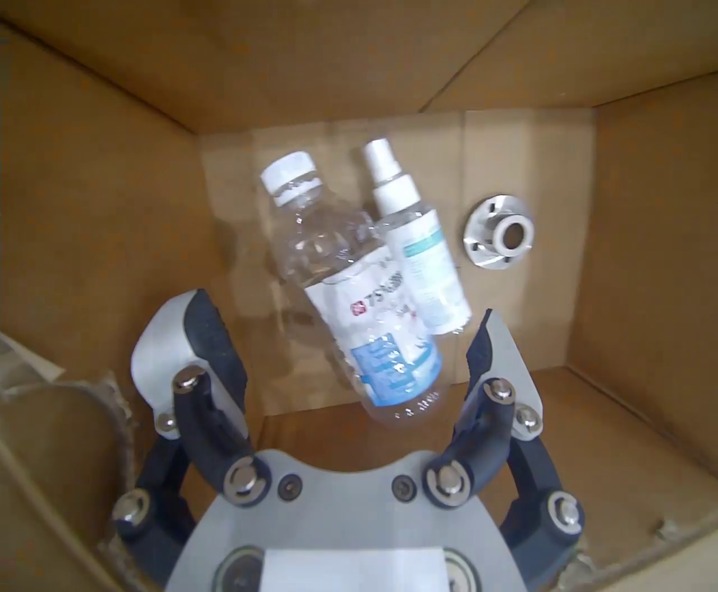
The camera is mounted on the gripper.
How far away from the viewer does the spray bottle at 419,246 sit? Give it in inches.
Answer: 6.8 in
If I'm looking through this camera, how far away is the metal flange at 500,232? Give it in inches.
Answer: 7.4 in
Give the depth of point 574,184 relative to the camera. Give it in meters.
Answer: 0.203 m
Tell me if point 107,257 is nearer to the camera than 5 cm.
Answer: No
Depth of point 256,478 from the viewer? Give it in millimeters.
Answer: 57 mm
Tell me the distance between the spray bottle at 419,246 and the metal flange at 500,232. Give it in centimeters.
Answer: 6.5 cm
